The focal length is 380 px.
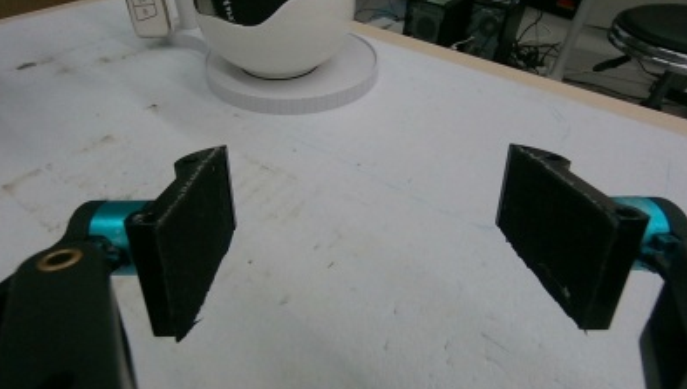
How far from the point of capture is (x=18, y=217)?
22.6 centimetres

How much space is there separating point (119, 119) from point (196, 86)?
7.4 cm

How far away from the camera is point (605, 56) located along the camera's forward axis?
1.882 meters

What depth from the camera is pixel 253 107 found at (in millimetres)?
315

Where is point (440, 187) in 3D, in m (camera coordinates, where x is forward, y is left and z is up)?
(0.256, -0.065, 0.005)

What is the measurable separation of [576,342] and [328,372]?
4.64 inches

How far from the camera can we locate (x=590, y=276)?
7.7 cm

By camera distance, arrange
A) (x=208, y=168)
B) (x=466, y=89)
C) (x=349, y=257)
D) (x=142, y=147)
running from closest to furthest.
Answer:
(x=208, y=168)
(x=349, y=257)
(x=142, y=147)
(x=466, y=89)

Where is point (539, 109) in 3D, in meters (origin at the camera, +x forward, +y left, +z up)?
(0.331, -0.171, 0.074)

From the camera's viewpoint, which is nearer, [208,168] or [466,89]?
[208,168]

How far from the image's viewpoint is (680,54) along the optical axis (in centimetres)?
75.6

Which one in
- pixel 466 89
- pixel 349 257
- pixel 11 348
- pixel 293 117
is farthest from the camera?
pixel 466 89

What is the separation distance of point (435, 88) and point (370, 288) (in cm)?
22.7

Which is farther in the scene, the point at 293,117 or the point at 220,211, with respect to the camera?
the point at 293,117

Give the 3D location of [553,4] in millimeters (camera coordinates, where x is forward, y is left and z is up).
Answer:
(2342, -1300, 1179)

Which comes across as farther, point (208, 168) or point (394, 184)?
point (394, 184)

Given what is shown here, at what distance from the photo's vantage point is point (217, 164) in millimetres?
98

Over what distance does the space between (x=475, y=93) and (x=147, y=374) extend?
1.068ft

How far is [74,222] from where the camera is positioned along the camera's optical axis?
0.260 feet

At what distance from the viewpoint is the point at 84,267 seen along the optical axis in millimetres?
62

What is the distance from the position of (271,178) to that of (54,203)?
13.7 cm

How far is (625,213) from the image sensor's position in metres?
0.073

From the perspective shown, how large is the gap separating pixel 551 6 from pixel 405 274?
2772 mm
